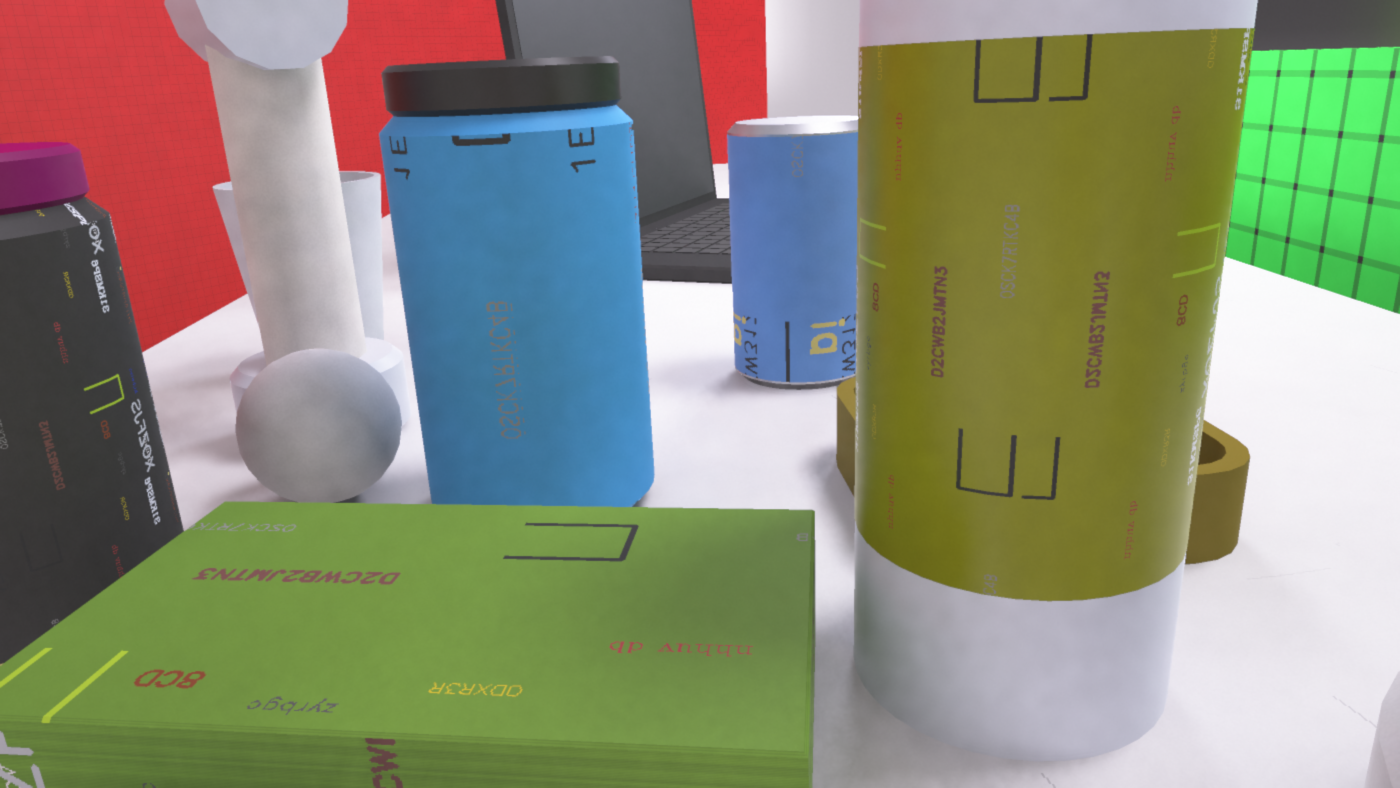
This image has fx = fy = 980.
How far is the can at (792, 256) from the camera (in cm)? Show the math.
Actual span ≈ 12.3 cm
Endpoints: (792, 117), (792, 389)
Span in pixels = 389 − 117 = 272 px
Distance from the camera = focal length × actual span ÷ span in pixels = 980 × 12.3 ÷ 272 = 44.3 cm
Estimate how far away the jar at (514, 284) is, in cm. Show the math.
Actual span ≈ 7.7 cm
Endpoints: (401, 292), (642, 277)
Span in pixels = √((642 − 401)² + (292 − 277)²) = 241 px
Distance from the camera = focal length × actual span ÷ span in pixels = 980 × 7.7 ÷ 241 = 31.3 cm
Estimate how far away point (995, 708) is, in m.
0.21
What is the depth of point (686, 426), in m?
0.42
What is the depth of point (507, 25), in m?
0.69
